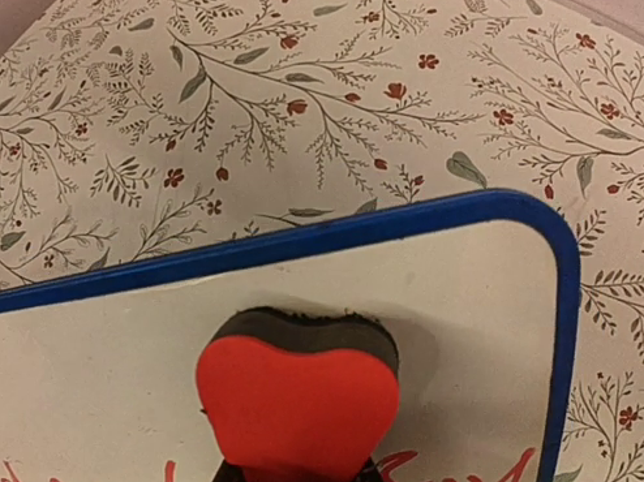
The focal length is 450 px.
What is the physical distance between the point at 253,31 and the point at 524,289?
0.350 metres

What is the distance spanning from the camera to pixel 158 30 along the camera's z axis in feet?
1.272

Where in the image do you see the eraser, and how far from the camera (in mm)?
[296,400], 76 mm

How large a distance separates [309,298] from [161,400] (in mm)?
52

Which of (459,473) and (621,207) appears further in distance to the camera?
(621,207)

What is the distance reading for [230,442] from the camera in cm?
8.0

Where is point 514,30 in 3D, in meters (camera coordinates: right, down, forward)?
(0.163, -0.174, 0.320)

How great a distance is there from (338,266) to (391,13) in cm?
32.8

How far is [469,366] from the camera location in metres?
0.096

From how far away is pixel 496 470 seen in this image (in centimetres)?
11.1

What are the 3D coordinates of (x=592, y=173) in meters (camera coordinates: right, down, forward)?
(0.185, -0.045, 0.264)

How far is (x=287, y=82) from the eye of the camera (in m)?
0.330

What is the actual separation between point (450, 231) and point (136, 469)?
0.390ft

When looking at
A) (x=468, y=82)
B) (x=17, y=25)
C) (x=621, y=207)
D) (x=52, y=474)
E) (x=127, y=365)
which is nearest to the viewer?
(x=127, y=365)

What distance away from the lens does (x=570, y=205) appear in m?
0.259

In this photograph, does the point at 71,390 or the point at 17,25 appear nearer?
the point at 71,390

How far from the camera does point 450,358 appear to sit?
0.096 meters

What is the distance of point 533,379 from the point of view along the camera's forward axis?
97 mm
